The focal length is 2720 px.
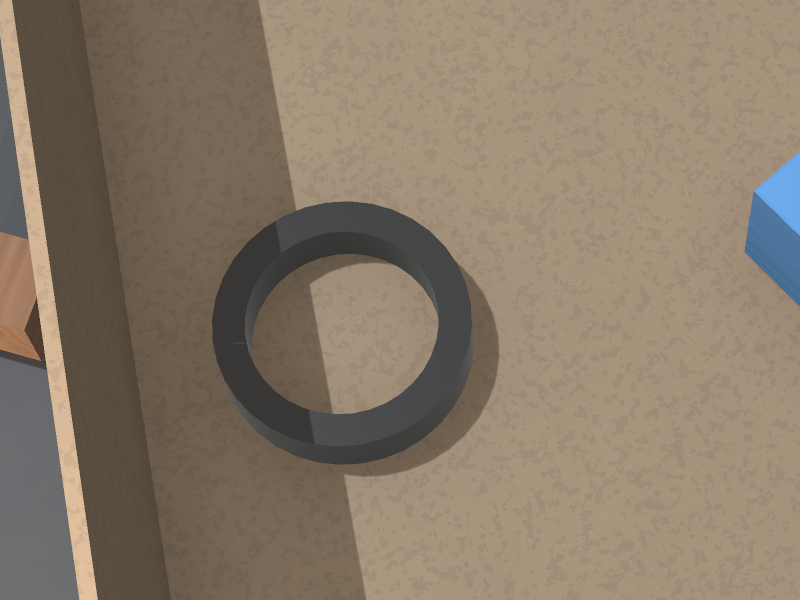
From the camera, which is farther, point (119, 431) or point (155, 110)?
point (155, 110)

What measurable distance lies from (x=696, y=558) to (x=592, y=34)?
22.7 centimetres

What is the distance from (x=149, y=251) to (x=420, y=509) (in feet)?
0.512

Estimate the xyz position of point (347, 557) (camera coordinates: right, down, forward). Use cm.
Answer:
(-2.0, 10.0, 105.5)

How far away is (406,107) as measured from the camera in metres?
1.121

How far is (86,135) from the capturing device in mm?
1069

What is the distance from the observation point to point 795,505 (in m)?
1.051

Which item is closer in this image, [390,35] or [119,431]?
[119,431]

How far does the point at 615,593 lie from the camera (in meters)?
1.043

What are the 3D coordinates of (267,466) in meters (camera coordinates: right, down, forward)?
(-0.052, 0.065, 1.070)

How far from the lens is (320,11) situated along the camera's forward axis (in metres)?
1.139

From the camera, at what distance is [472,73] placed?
1.124 m

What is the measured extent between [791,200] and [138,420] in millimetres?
265

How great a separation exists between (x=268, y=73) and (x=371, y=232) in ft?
0.317

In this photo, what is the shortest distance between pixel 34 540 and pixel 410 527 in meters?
0.148

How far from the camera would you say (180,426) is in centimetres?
107.8

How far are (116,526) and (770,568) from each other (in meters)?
0.270

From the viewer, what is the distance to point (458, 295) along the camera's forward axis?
106.5 cm

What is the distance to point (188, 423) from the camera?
1.078 meters

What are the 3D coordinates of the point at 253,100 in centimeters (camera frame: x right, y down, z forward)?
(-6.1, -8.2, 112.6)
